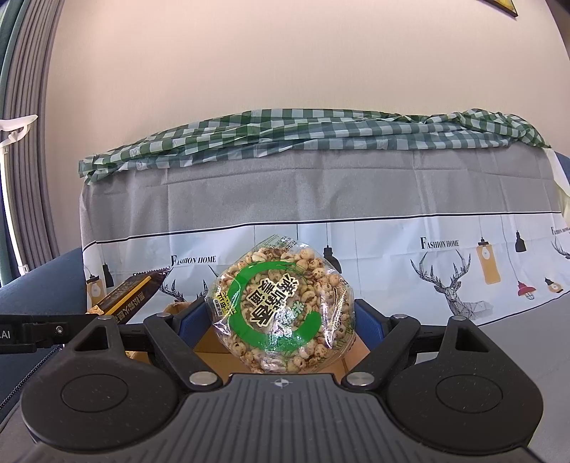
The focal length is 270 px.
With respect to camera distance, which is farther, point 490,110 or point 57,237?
point 57,237

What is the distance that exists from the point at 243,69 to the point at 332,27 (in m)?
0.338

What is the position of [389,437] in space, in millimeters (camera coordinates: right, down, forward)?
(20, 38, 37)

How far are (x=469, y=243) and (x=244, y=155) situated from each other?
619 mm

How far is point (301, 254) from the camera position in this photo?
5.65 inches

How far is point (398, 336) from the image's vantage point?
0.255 feet

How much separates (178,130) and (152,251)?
1.138 ft

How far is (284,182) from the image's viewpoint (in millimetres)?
608

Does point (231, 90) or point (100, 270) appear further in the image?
point (231, 90)

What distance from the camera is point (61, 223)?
0.811 metres

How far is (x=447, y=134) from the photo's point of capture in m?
0.608

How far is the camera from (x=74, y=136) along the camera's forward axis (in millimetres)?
735

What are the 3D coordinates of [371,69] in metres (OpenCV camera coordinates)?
(0.285, -0.543, 0.695)

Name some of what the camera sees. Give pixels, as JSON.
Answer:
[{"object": "cracker packet", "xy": [125, 301]}, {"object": "green ring label", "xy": [281, 310]}]

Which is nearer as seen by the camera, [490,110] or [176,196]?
[176,196]

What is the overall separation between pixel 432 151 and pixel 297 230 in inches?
16.74

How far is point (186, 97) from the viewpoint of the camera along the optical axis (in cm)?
72.2

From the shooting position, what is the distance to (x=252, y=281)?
0.132 metres
